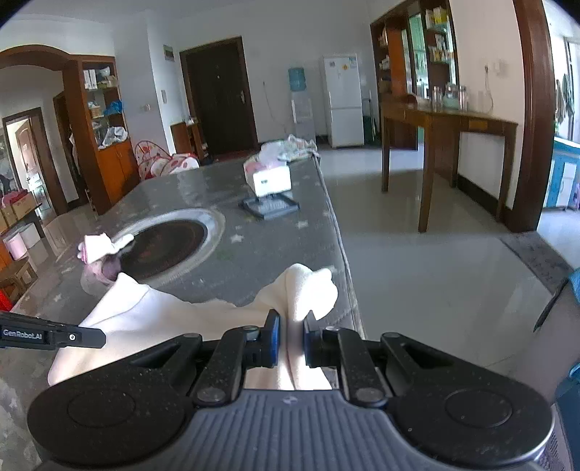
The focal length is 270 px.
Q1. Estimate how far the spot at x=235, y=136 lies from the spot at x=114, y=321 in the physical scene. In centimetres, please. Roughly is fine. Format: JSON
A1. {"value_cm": 456}

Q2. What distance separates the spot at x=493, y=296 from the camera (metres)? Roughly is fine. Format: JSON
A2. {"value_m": 1.07}

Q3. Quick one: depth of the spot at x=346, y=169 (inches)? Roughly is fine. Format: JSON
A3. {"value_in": 114}

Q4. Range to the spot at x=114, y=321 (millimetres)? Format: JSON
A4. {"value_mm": 198}

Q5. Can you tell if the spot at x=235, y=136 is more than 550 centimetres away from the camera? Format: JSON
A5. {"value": false}

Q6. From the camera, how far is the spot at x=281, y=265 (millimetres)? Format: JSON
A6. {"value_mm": 377}

